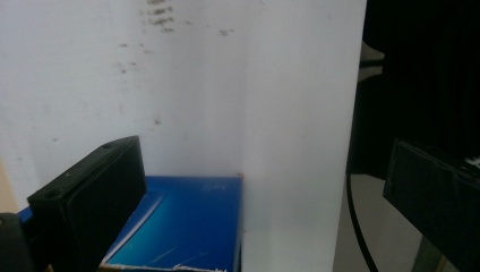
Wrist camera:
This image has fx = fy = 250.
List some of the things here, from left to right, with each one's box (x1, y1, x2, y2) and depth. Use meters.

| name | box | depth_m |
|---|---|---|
| white panel | [0, 0, 365, 272] | 0.311 |
| blue cardboard box | [102, 177, 242, 272] | 0.253 |

